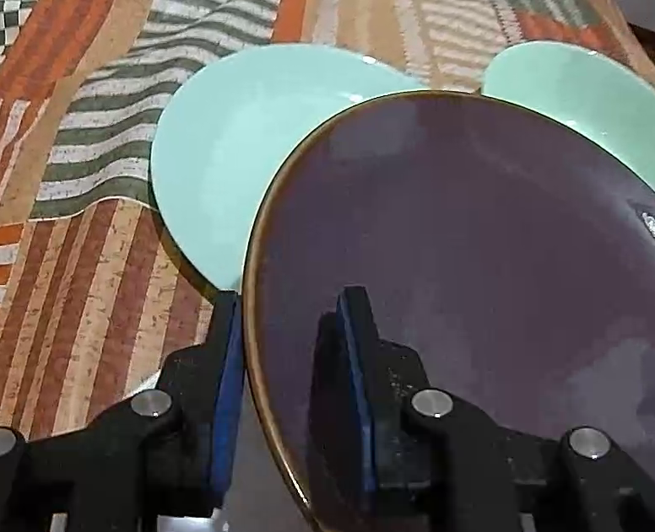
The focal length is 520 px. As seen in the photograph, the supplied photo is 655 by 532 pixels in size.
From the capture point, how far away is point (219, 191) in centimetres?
24.0

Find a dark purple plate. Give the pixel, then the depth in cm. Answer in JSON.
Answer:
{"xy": [507, 269], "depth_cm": 17.1}

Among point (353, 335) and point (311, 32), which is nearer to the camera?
point (353, 335)

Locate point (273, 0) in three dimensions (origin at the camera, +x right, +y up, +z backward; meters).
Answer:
(-0.040, 0.197, -0.350)

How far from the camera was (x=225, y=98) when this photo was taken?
263mm

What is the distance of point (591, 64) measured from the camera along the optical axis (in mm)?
308

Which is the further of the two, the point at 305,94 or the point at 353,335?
the point at 305,94

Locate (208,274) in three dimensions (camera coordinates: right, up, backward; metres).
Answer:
(-0.047, -0.004, -0.204)

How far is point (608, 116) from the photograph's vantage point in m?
0.31

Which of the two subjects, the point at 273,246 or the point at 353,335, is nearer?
the point at 353,335

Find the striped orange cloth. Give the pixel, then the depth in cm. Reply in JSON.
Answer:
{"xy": [94, 269], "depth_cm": 20.5}

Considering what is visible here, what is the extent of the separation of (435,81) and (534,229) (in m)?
0.18

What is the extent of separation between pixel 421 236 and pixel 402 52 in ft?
0.74

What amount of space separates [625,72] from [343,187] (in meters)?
0.27

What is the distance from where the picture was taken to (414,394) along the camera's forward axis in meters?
0.09

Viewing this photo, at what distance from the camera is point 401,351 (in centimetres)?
10.1

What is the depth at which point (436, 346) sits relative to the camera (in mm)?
149

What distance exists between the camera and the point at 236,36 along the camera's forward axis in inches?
12.18

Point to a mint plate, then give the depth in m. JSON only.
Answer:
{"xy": [220, 151], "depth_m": 0.252}

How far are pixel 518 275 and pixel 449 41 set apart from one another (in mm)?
256
